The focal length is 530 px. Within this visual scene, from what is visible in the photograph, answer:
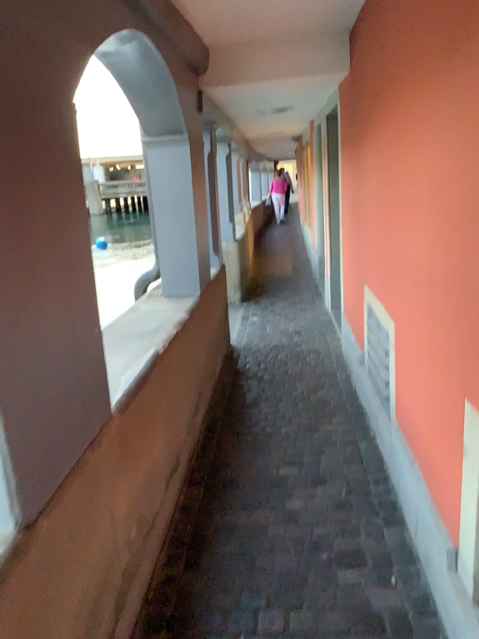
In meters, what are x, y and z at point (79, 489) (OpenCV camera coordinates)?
(-0.41, 0.46, 1.37)

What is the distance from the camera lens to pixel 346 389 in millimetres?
3510

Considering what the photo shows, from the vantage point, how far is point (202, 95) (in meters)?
3.64

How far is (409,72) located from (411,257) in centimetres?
63

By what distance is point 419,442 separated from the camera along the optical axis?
1.77 metres

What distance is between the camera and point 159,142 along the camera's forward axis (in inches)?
121

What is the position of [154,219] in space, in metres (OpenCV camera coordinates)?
(-0.51, -0.56, 3.22)

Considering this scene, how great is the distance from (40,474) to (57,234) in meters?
0.57

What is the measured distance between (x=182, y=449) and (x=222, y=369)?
1.39 meters

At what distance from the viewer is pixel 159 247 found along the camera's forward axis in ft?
10.7

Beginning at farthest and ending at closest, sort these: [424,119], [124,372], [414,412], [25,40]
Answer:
[124,372] > [414,412] > [424,119] > [25,40]

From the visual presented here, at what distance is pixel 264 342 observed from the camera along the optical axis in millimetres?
4547

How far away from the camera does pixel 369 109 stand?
2588mm

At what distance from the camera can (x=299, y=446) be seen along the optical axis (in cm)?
280

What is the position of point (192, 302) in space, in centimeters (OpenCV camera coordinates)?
(-28, -6, 326)

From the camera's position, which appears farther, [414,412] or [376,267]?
[376,267]

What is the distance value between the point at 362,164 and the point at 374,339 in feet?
3.14

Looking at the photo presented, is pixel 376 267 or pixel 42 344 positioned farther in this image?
pixel 376 267

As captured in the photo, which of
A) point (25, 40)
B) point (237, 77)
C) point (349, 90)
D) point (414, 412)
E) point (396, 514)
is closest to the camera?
point (25, 40)

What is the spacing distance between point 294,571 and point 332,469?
72cm

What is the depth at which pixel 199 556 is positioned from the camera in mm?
2039

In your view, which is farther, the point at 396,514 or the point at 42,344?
the point at 396,514

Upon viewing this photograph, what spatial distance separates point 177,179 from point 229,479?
1.76 metres
